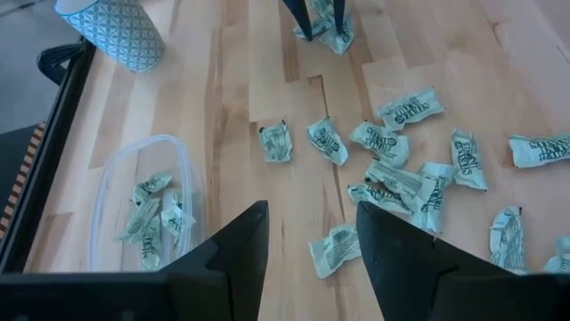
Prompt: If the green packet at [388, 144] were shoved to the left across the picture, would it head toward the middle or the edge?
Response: the middle

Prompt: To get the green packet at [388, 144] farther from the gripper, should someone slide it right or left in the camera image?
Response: right

